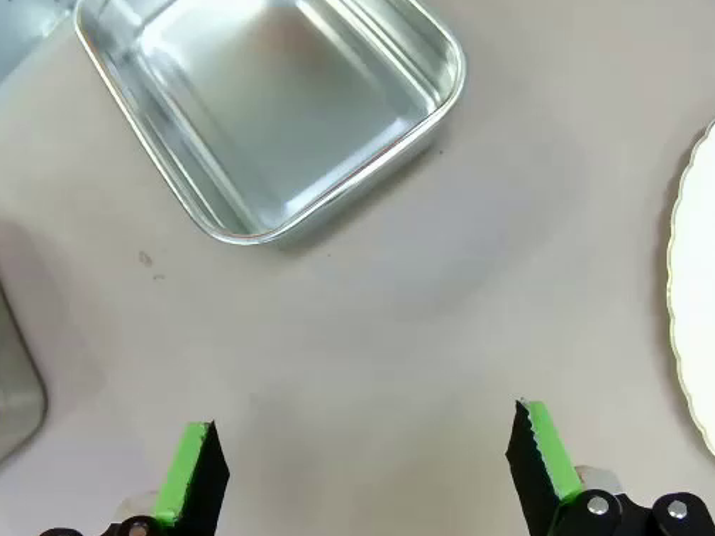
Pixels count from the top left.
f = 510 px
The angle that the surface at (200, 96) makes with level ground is 1 deg.
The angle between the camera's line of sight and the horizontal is 81 deg.
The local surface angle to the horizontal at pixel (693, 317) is 5 deg.
